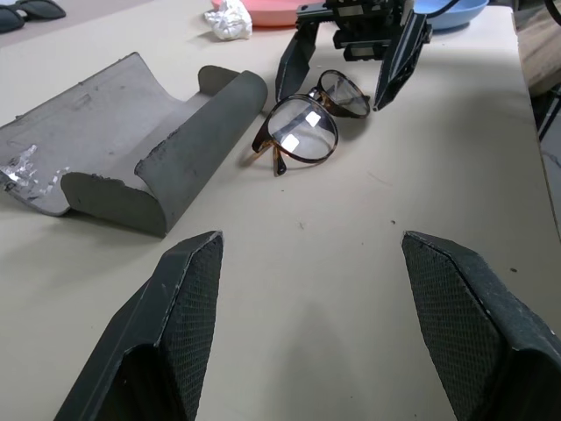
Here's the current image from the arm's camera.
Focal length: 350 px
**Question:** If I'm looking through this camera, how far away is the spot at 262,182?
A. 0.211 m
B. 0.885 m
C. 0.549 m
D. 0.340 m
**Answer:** A. 0.211 m

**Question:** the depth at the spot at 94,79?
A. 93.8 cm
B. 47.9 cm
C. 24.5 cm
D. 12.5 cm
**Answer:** C. 24.5 cm

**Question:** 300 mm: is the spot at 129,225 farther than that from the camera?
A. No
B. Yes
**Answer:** A. No

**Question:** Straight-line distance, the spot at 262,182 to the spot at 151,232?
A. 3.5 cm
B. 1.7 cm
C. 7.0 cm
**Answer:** C. 7.0 cm

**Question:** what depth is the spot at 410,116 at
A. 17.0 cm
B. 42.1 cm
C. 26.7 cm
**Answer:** C. 26.7 cm

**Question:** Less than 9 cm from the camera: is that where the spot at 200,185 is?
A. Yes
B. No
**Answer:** B. No

